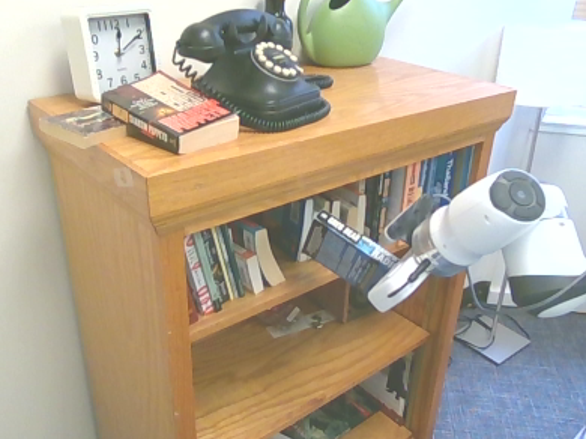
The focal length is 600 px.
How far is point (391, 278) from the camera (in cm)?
81.7
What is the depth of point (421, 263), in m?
0.816
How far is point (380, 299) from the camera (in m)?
0.843
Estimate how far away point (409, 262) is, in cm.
83.0
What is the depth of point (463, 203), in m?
0.736
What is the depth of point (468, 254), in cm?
77.0
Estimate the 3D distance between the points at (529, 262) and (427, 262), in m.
0.136
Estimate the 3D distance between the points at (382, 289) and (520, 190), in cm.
22.9
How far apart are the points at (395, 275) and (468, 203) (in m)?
0.146
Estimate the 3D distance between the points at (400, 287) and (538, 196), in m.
0.207
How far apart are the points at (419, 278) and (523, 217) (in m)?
0.179
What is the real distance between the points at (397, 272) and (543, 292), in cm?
19.2
